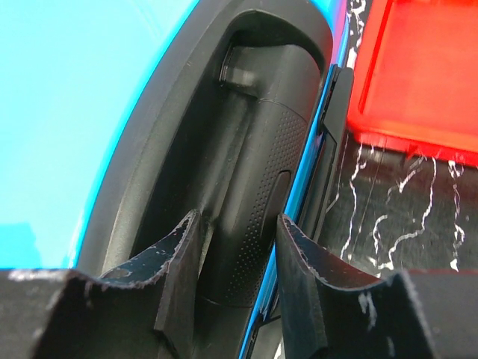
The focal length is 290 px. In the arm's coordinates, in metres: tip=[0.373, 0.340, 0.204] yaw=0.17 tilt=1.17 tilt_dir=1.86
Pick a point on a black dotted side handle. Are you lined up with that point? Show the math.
Black dotted side handle: at (254, 187)
Where the gripper would land if lowered straight down: (238, 220)
Error right in the picture ≈ 0.012 m
Error up in the picture ≈ 0.012 m
Picture right, in the arm's axes = (cos(yaw), sin(yaw)) = (cos(0.17), sin(0.17)) = (0.986, 0.169)
Picture up, in the arm's axes = (-sin(yaw), cos(yaw)) = (-0.169, 0.986)
Move = error right × picture right + error up × picture up = 0.012 × (0.986, 0.169) + 0.012 × (-0.169, 0.986) = (0.010, 0.014) m
New position = tip + move = (0.373, 0.340) + (0.010, 0.014) = (0.383, 0.354) m
Distance to move = √(0.010² + 0.014²) = 0.017 m
Lined up (within 0.02 m)? 0.017 < 0.02, so yes
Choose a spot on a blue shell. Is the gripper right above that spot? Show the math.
Blue shell: at (75, 112)
Where the gripper would land if lowered straight down: (238, 220)
Error right in the picture ≈ -0.085 m
Error up in the picture ≈ 0.059 m
Picture right, in the arm's axes = (cos(yaw), sin(yaw)) = (cos(0.17), sin(0.17)) = (0.986, 0.169)
Picture up, in the arm's axes = (-sin(yaw), cos(yaw)) = (-0.169, 0.986)
Move = error right × picture right + error up × picture up = -0.085 × (0.986, 0.169) + 0.059 × (-0.169, 0.986) = (-0.094, 0.044) m
New position = tip + move = (0.373, 0.340) + (-0.094, 0.044) = (0.279, 0.384) m
Distance to move = √((-0.094)² + 0.044²) = 0.104 m
Lined up (within 0.02 m)? 0.104 ≥ 0.02, so no
